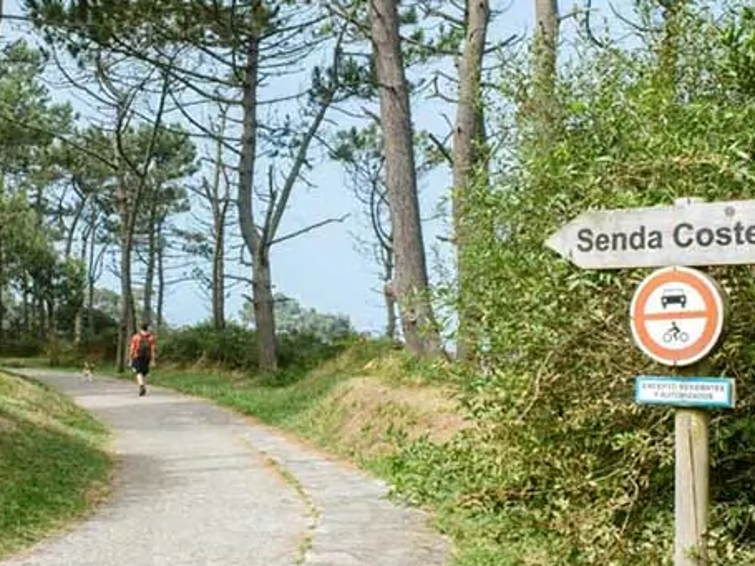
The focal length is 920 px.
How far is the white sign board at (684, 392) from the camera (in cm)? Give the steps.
Edge pixels: (634, 391), (735, 393)
Physical size ≈ 34.4 cm
Size in pixels = √((735 - 634)² + (393 - 391)²) = 101 px
Distance = focal length × physical size / size in pixels = 920 × 34.4 / 101 = 313.3 cm
